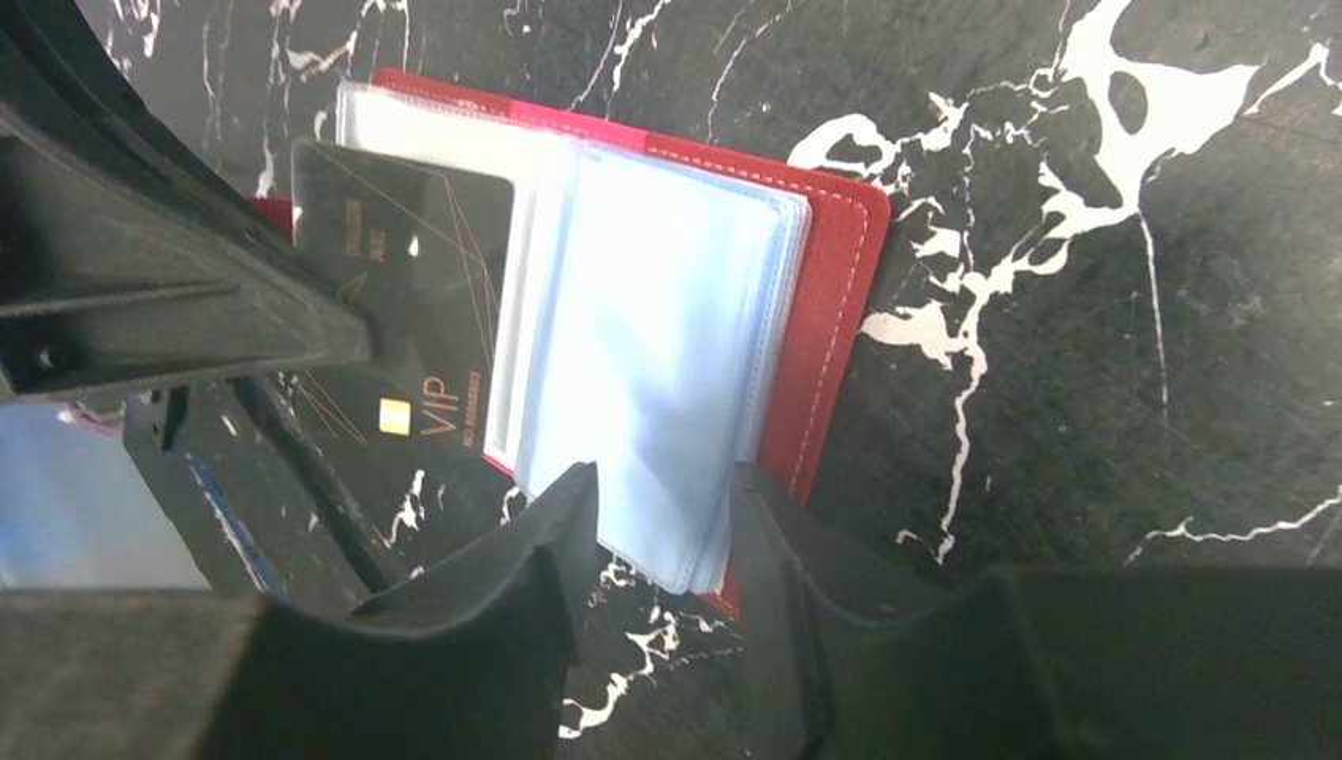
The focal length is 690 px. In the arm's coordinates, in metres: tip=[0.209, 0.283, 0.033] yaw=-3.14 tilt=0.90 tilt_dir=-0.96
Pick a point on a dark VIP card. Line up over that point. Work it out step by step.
Dark VIP card: pixel (402, 220)
Spot straight below the gripper: (691, 463)
Error right in the image ≈ -0.078 m
Error up in the image ≈ 0.056 m
Image right, in the arm's axes = (cos(yaw), sin(yaw)) = (cos(-3.14), sin(-3.14)) = (-1.000, -0.002)
Image up, in the arm's axes = (-sin(yaw), cos(yaw)) = (0.002, -1.000)
Move = error right × image right + error up × image up = -0.078 × (-1.000, -0.002) + 0.056 × (0.002, -1.000) = (0.078, -0.056) m
Target = tip + move = (0.209, 0.283) + (0.078, -0.056) = (0.287, 0.227) m
Length of the move = √(0.078² + (-0.056)²) = 0.096 m
Lined up before moving (within 0.02 m)? 0.096 ≥ 0.02, so no
